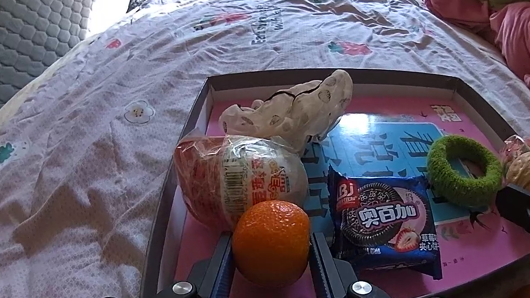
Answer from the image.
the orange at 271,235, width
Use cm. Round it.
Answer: Just about 3 centimeters.
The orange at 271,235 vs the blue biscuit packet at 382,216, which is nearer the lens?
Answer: The orange, by the look of it.
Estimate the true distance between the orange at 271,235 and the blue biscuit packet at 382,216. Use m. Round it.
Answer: Straight line: 0.06 meters.
